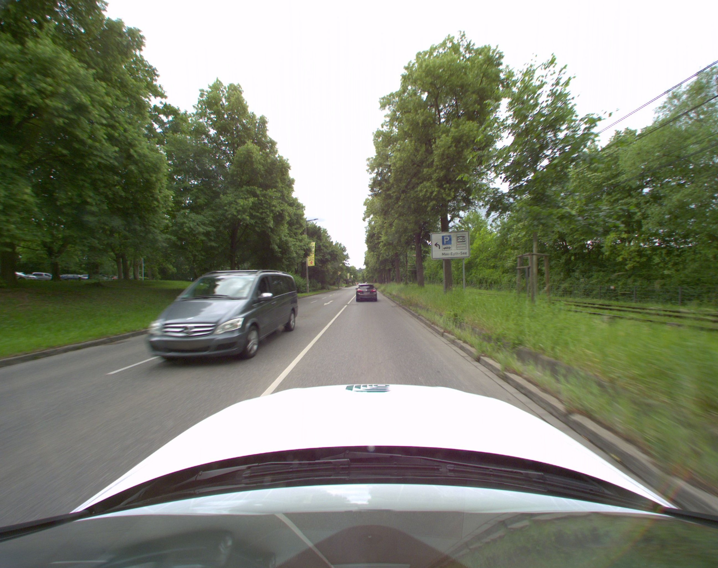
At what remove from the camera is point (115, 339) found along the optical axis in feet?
27.7

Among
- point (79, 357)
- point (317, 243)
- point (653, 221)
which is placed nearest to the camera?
point (79, 357)

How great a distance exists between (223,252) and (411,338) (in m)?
18.6

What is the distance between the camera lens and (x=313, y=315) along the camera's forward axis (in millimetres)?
12933

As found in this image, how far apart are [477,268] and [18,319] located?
48339 millimetres

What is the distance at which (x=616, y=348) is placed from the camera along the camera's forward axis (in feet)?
10.2

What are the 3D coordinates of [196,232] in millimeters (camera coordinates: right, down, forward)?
(-10202, -2983, 16387)

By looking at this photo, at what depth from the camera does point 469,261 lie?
1844 inches

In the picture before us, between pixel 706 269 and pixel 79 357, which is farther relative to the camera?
pixel 706 269

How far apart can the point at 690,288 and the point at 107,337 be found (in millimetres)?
27535

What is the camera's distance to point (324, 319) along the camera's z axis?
1148 cm

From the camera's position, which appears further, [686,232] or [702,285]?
[686,232]

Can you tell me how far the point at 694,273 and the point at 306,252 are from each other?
31.8m

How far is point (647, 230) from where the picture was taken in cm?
1813

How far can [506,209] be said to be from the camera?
24.5ft

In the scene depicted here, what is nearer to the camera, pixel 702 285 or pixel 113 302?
pixel 113 302

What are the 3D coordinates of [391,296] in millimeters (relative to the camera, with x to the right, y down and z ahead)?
(2518, 1338, 24958)

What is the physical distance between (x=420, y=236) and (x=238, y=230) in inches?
593

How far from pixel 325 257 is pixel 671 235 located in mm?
39150

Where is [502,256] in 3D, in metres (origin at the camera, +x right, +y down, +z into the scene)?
(20.11, -3.71, 39.15)

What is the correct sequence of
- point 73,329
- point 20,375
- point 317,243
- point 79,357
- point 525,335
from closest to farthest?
point 525,335, point 20,375, point 79,357, point 73,329, point 317,243

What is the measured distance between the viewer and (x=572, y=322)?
467 cm

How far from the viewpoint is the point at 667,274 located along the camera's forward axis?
56.9 ft
